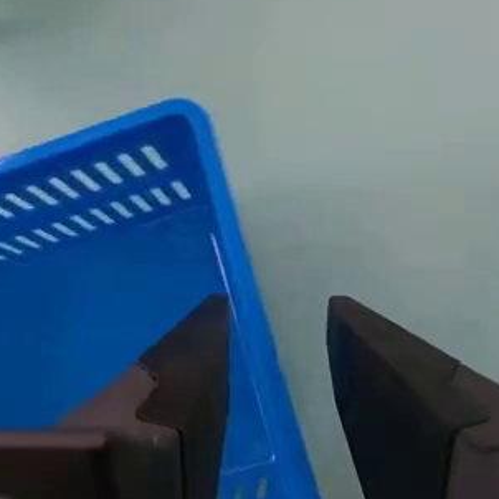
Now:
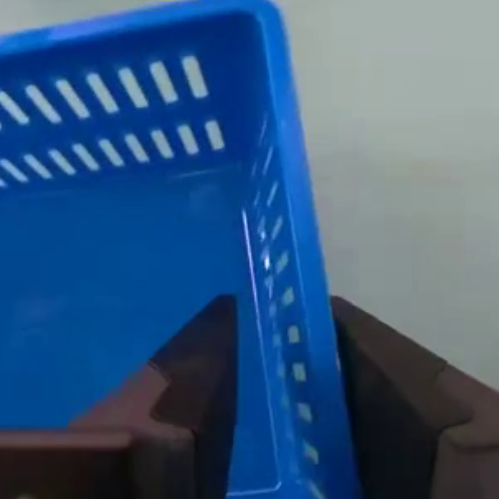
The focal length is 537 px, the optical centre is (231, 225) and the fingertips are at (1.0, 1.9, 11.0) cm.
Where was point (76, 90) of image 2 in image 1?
[66, 181]
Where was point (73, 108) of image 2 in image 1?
[66, 193]
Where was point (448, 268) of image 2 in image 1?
[375, 273]
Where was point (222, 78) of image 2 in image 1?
[174, 154]
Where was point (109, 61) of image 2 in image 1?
[87, 160]
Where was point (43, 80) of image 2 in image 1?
[40, 180]
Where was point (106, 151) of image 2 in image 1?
[97, 215]
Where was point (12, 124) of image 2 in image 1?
[21, 212]
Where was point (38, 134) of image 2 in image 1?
[42, 214]
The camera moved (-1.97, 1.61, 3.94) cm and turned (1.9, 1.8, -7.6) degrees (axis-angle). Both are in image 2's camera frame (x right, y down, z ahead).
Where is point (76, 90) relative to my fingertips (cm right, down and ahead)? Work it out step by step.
In image 1: (66, 181)
Lens distortion: small
Corrected for the turn = (66, 181) rotated by (-1.9, -1.8, 7.6) degrees = (54, 176)
Shift in y = 176 − 90 = 86 px
Pixels from centre = 176 − 225 = -49 px
Depth = (focal length × move down − pixels from centre × move ahead) / shift = (537 × 1.61 − (-49) × 3.94) / 86 = (864.57 − (-193.06)) / 86 = 1057.63 / 86 = 12.3 cm
Right of the camera = (x − centre x) × depth / focal length = (76 − 231) × 12.3 / 537 = -3.6 cm
Down from the camera = (y − centre y) × depth / focal length = (90 − 225) × 12.3 / 537 = -3.1 cm
Offset = (right, down, depth) − fingertips = (-3.6, -3.1, 12.3) − (1.0, 1.9, 11.0) = (-4.6, -5.0, 1.3) cm
Would closing now pinch that exact spot? no
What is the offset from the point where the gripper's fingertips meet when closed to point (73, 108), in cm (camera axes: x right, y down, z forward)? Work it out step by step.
In image 1: (66, 193)
Lens distortion: small
Corrected for the turn = (66, 193) rotated by (-1.9, -1.8, 7.6) degrees = (52, 188)
Shift in y = 188 − 108 = 80 px
Pixels from centre = 188 − 225 = -37 px
Depth = (focal length × move down − pixels from centre × move ahead) / shift = (537 × 1.61 − (-37) × 3.94) / 80 = (864.57 − (-145.78)) / 80 = 1010.35 / 80 = 12.6 cm
Right of the camera = (x − centre x) × depth / focal length = (73 − 231) × 12.6 / 537 = -3.7 cm
Down from the camera = (y − centre y) × depth / focal length = (108 − 225) × 12.6 / 537 = -2.7 cm
Offset = (right, down, depth) − fingertips = (-3.7, -2.7, 12.6) − (1.0, 1.9, 11.0) = (-4.7, -4.6, 1.6) cm
Would closing now pinch that exact spot? no
